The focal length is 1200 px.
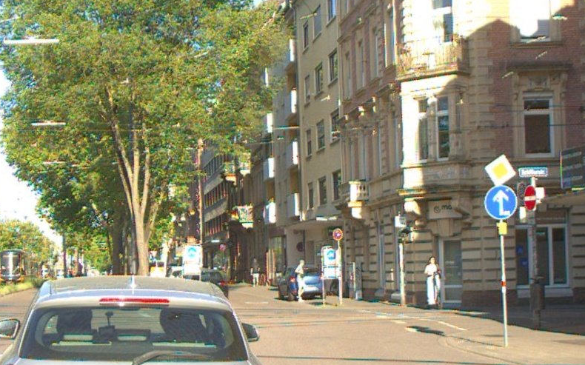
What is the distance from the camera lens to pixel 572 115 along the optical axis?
42.8 meters

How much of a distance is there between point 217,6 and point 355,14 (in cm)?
809

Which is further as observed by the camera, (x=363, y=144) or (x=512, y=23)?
(x=363, y=144)

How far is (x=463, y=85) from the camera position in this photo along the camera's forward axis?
42.6m

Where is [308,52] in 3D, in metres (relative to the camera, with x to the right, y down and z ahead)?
(0.82, -6.63, 65.35)

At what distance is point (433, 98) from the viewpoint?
4273 cm

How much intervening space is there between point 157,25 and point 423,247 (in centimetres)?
2035

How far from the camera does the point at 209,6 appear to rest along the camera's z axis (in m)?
60.7

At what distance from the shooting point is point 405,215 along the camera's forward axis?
43936mm

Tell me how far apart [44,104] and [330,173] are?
577 inches

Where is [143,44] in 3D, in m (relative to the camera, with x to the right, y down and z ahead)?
(-6.92, -6.11, 55.43)

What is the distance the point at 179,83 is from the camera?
55470 millimetres

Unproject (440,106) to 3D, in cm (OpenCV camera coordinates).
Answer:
(511, -252, 4290)

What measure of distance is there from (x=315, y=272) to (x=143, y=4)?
13708mm

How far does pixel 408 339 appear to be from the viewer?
24.5 m

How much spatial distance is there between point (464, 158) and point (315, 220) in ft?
58.4

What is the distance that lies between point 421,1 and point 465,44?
2459 mm

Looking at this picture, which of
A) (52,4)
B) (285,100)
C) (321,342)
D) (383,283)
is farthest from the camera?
(285,100)

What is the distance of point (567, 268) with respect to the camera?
42.9 m

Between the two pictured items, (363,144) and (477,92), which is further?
(363,144)

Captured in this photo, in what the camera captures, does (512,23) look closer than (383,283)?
Yes

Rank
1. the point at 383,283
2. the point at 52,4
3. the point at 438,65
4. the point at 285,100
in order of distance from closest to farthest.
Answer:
the point at 438,65, the point at 383,283, the point at 52,4, the point at 285,100

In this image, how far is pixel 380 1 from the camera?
48.0m
